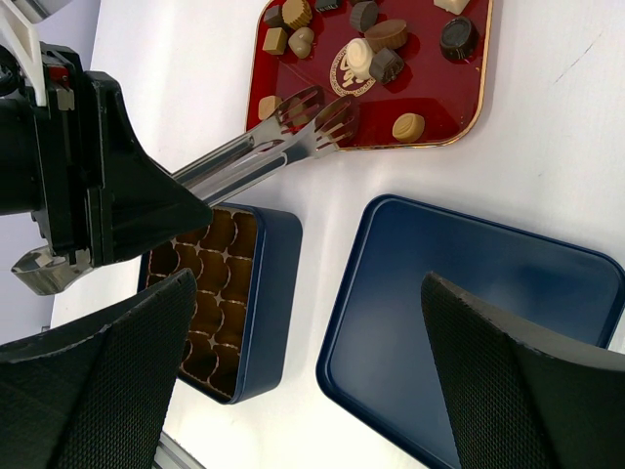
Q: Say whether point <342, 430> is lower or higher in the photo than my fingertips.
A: Point <342, 430> is lower in the photo.
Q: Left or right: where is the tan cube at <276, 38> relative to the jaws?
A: The tan cube at <276, 38>? left.
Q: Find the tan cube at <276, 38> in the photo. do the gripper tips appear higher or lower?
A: In the photo, the gripper tips appear lower than the tan cube at <276, 38>.
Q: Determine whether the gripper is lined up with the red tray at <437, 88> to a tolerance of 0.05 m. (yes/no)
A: no
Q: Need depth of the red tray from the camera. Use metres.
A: Somewhere near 0.304 m.
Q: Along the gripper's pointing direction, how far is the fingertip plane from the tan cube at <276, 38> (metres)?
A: Approximately 0.319 m.
